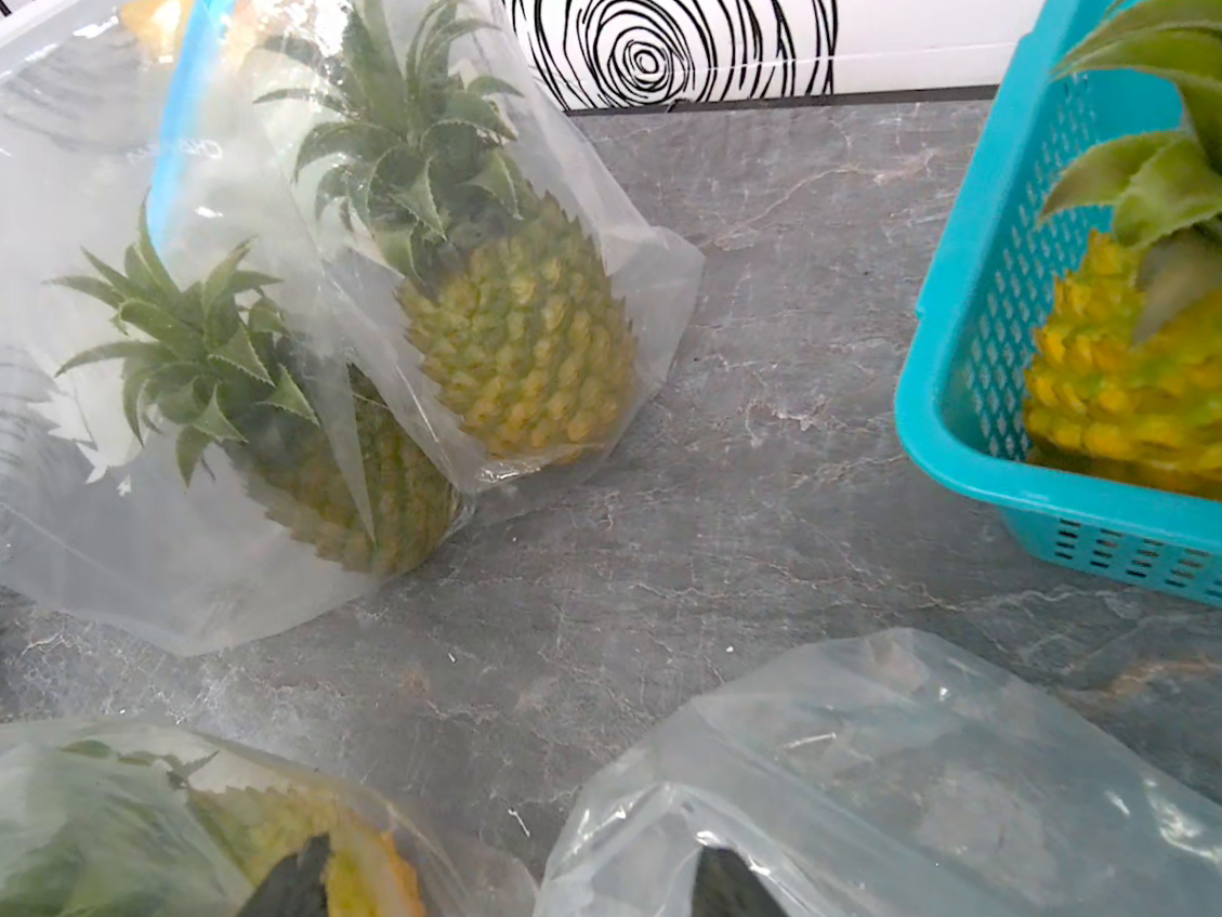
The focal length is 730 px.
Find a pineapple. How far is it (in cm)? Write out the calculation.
Location: (517, 317)
Endpoints: (349, 11), (571, 460)
Size in pixels = sqrt((571 - 349)^2 + (460 - 11)^2) = 501 px
True size ≈ 21.6 cm
Depth = focal length * true size / size in pixels = 730 * 21.6 / 501 = 31.5 cm
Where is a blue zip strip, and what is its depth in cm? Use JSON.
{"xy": [199, 64], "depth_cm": 26.7}
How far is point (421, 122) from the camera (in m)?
0.28
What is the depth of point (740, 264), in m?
0.45
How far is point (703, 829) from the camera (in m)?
0.29
